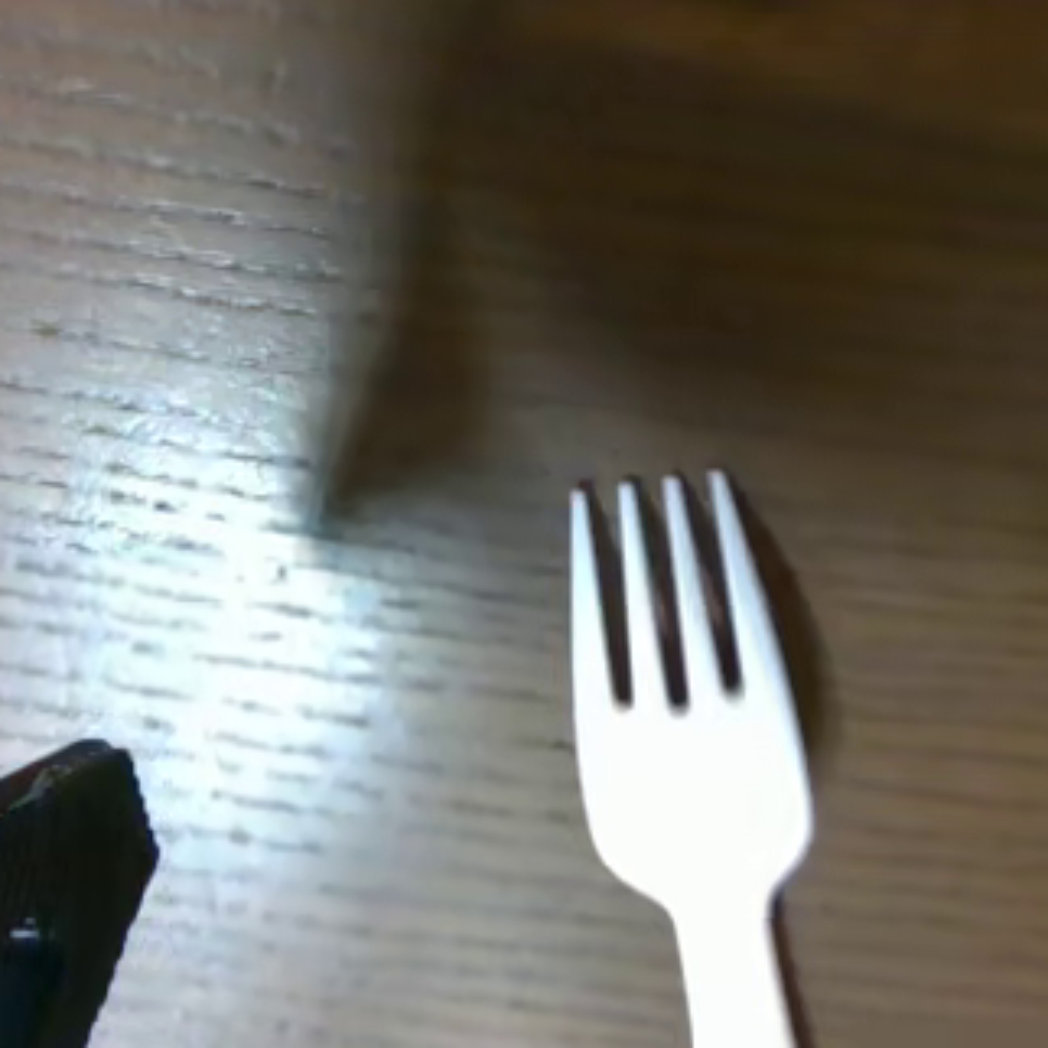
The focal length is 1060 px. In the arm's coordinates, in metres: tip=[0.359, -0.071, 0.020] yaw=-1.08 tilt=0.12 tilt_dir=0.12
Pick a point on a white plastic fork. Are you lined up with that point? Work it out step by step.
White plastic fork: at (688, 769)
Going straight down, the gripper lands at: (621, 698)
Offset right in the picture ~ 0.007 m
Offset up in the picture ~ -0.010 m
Picture right, in the arm's axes = (cos(yaw), sin(yaw)) = (cos(-1.08), sin(-1.08)) = (0.471, -0.882)
Picture up, in the arm's axes = (-sin(yaw), cos(yaw)) = (0.882, 0.471)
Move = offset right * picture right + offset up * picture up = 0.007 * (0.471, -0.882) + (-0.010) * (0.882, 0.471) = (-0.006, -0.011) m
New position = tip + move = (0.359, -0.071) + (-0.006, -0.011) = (0.353, -0.082) m
Length of the move = sqrt((-0.006)**2 + (-0.011)**2) = 0.013 m
Lined up (within 0.02 m)? 0.013 < 0.02, so yes
